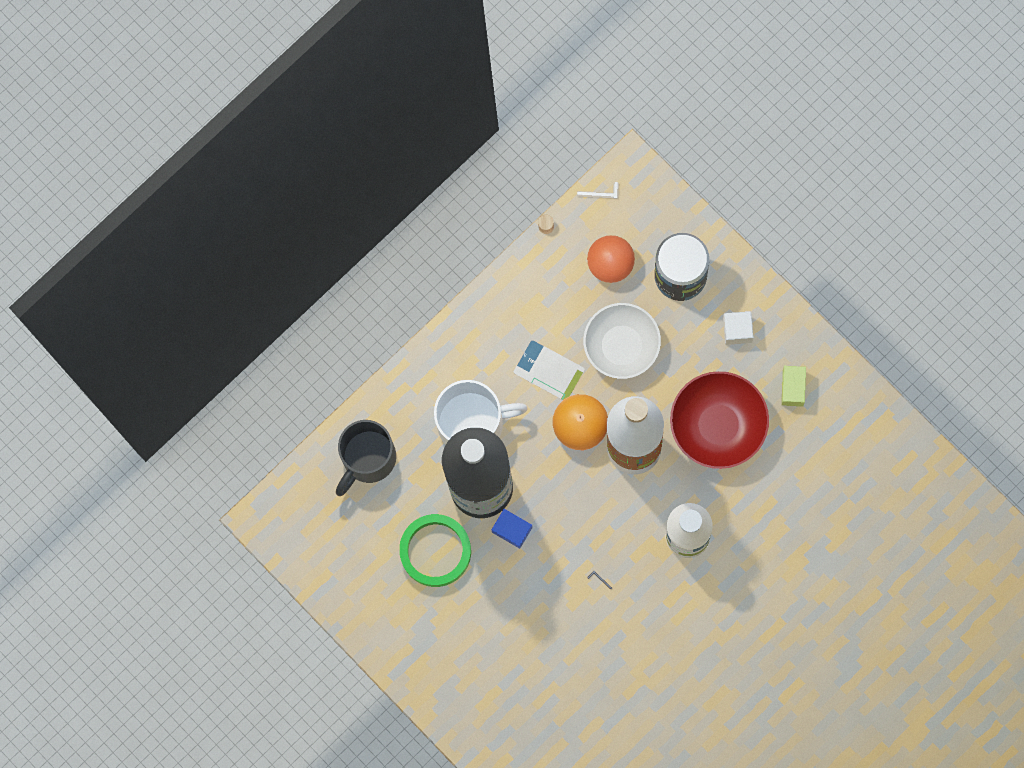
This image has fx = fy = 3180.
Which is the more faraway one, point x=355, y=223 or point x=789, y=402? Return JSON.
Answer:
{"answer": "point x=355, y=223"}
Camera-to-block at x=793, y=386 range (m)? Return JSON.
Answer:
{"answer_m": 4.4}
How far back from the lens is the bottle at x=688, y=530 (m)? Return JSON.
Answer:
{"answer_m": 4.2}
